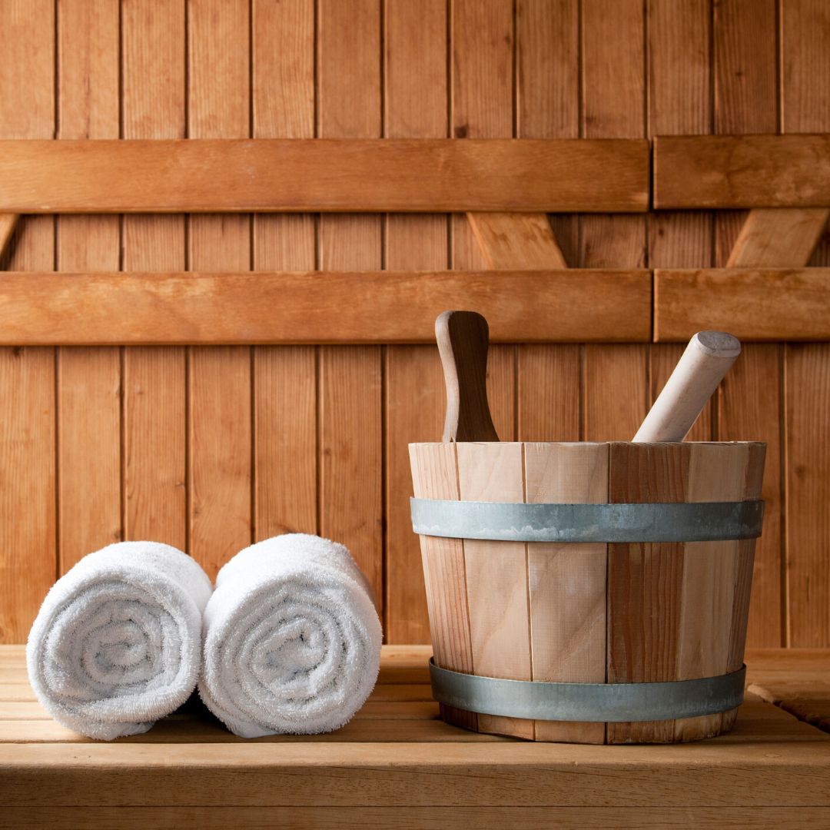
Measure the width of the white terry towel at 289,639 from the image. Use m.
0.136 meters
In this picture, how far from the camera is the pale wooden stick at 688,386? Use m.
0.957 meters
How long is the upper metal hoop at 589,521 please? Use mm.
256 millimeters
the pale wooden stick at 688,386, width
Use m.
0.034 meters
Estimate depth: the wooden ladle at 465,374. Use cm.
104.7 centimeters
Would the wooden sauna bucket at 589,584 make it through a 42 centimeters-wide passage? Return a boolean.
True
